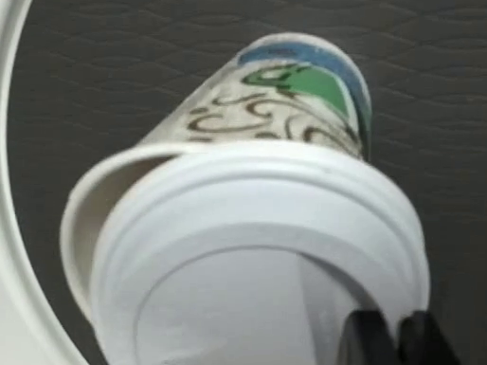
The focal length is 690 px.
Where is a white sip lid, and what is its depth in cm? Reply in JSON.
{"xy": [260, 241], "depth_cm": 15.3}
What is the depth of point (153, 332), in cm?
17.0
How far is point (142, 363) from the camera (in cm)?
17.6
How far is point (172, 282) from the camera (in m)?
0.16
